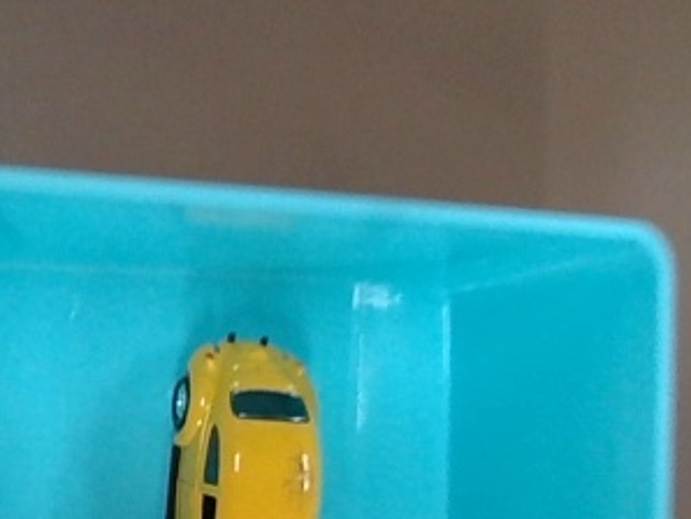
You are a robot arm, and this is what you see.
**Question:** How far away does point 73,427 sit from the point where this was shot in mm?
**Answer:** About 273 millimetres.

**Question:** Depth of point 504,406 from the viewer in mm?
**Answer:** About 313 millimetres.

**Question:** What distance is point 131,17 from the camera at in mm?
**Answer:** About 296 millimetres.

**Question:** I want to know how far point 47,84 is from the camera. I need it in mm.
**Answer:** About 281 millimetres.

**Question:** What's farther from the viewpoint: point 253,464 or point 622,137?
**Answer:** Point 622,137.

**Question:** Tell me if point 420,383 is beyond 100 millimetres from the camera.
**Answer:** Yes.

**Question:** what's the real distance point 420,383 to point 253,464
I need it in mm.
**Answer:** About 96 millimetres.

